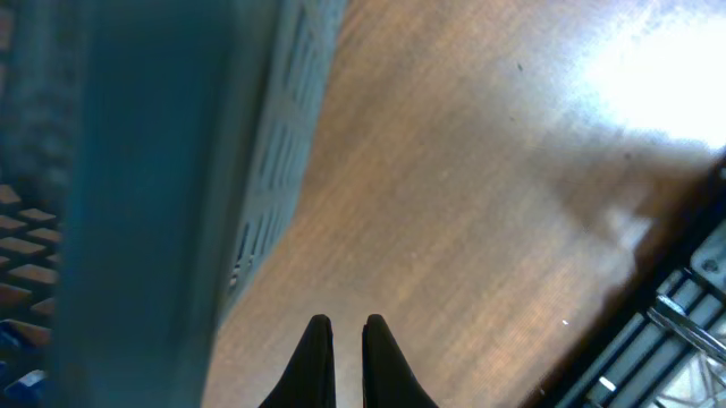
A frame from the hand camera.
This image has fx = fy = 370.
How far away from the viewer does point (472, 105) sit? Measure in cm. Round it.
Roughly 30 centimeters.
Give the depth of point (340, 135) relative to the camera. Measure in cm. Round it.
31 centimeters from the camera.
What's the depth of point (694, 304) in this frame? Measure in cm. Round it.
Depth: 29 centimeters.
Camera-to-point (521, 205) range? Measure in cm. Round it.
Close to 31 centimeters.
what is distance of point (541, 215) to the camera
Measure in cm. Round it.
It's roughly 31 centimeters from the lens.
